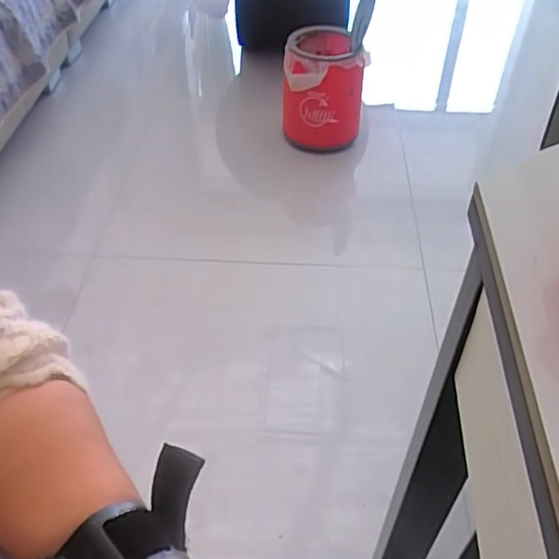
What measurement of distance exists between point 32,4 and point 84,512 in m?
1.862

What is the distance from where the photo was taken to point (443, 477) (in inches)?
27.44

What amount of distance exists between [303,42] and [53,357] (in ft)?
5.168

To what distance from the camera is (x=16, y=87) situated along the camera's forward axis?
1.568m

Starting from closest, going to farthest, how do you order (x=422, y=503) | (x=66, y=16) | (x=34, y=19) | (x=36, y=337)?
1. (x=36, y=337)
2. (x=422, y=503)
3. (x=34, y=19)
4. (x=66, y=16)

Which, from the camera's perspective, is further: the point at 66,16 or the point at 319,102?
the point at 66,16

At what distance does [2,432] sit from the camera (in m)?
0.239

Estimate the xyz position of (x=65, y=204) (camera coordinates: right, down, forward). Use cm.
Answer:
(-59.0, -20.8, 157.0)

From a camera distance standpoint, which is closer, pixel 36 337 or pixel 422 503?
pixel 36 337

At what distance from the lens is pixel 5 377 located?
25.5 centimetres

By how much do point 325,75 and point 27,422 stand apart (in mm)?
1444

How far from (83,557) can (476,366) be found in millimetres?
316

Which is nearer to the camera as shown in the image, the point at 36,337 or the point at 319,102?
the point at 36,337

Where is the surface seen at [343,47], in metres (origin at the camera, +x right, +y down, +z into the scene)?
(0.195, -0.710, 1.740)

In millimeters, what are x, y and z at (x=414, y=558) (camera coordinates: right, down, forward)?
(181, 375, 764)

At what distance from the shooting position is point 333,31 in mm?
1640

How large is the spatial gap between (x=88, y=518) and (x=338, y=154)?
161.9 cm

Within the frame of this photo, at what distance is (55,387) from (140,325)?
4.840 feet

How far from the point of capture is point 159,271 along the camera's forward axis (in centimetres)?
148.4

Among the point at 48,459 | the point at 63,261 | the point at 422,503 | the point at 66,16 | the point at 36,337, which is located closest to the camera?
the point at 48,459

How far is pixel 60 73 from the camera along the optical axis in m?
2.002

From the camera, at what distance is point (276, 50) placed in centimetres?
247.8

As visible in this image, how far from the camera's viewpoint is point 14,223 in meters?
1.546
